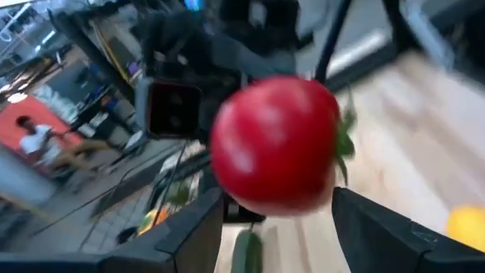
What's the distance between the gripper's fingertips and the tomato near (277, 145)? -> 22 mm
